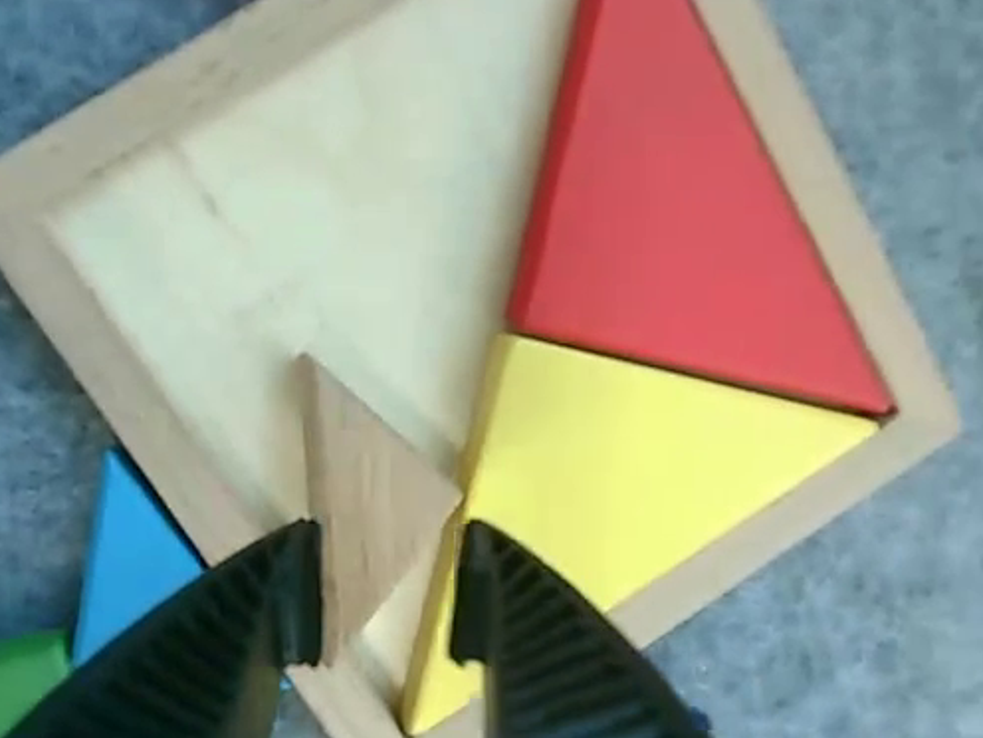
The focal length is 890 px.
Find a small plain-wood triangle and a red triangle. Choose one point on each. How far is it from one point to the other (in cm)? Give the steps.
Small plain-wood triangle: at (369, 496), depth ≈ 13.9 cm
Red triangle: at (678, 203), depth ≈ 14.5 cm
Offset in the image plane ≈ 6.9 cm
Depth offset = 14.5 − 13.9 = 0.6 cm
Straight-line distance = √(offset in the image plane² + depth offset²) = √(6.9² + 0.6²) = 6.9 cm
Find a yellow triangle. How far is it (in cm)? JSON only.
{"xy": [656, 469], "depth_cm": 15.2}
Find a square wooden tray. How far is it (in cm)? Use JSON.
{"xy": [104, 332], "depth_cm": 13.3}
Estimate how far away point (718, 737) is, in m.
0.168
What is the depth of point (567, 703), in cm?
9.1
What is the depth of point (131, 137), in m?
0.130
